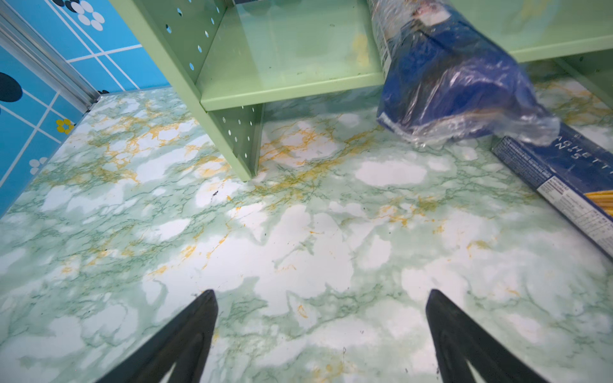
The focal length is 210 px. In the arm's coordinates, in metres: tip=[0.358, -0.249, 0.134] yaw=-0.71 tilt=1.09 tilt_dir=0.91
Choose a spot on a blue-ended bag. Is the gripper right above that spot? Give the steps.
Blue-ended bag: at (458, 92)
Where the gripper would land: (331, 323)
Offset right in the picture ~ 0.071 m
Offset up in the picture ~ 0.077 m
Picture right, in the arm's axes = (cos(yaw), sin(yaw)) = (cos(-0.71), sin(-0.71)) = (0.758, -0.652)
Picture up, in the arm's axes = (-sin(yaw), cos(yaw)) = (0.652, 0.758)
Move = offset right * picture right + offset up * picture up = 0.071 * (0.758, -0.652) + 0.077 * (0.652, 0.758) = (0.104, 0.012) m
Target = tip + move = (0.358, -0.249) + (0.104, 0.012) = (0.462, -0.237) m
Distance to move = sqrt(0.104**2 + 0.012**2) = 0.105 m
Lined up (within 0.02 m)? 0.105 >= 0.02, so no
